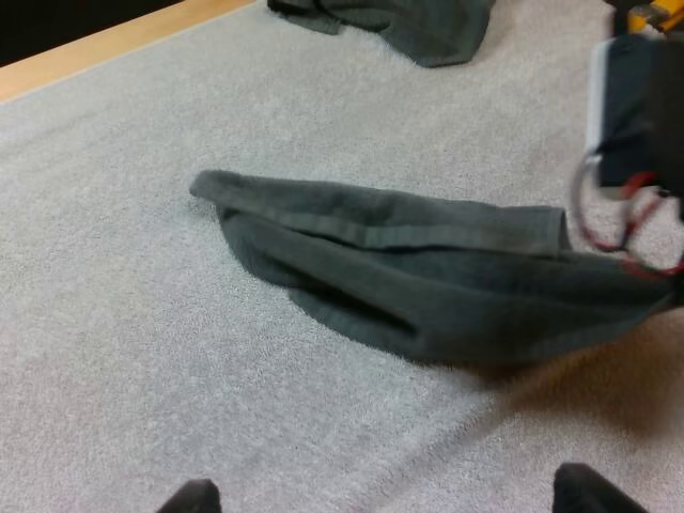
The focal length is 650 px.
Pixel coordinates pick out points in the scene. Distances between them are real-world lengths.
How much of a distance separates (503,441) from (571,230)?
0.467 feet

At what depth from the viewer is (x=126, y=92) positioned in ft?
1.452

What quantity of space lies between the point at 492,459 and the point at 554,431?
3.4 centimetres

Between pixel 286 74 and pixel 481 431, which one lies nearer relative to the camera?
pixel 481 431

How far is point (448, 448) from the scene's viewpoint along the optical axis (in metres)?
0.324

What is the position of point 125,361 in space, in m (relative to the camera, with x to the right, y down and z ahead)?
(-0.119, 0.050, 0.344)

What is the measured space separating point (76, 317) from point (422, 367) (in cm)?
18.9

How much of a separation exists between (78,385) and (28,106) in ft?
0.678

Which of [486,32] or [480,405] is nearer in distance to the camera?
[480,405]

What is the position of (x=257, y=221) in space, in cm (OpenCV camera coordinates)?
(-5.5, -2.6, 37.5)

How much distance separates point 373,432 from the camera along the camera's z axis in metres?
0.328

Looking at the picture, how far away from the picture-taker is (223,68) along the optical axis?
45.8 centimetres

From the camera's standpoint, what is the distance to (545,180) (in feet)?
1.392

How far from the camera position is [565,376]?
0.339 m

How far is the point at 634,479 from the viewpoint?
0.316 metres

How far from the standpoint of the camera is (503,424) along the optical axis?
0.326 m
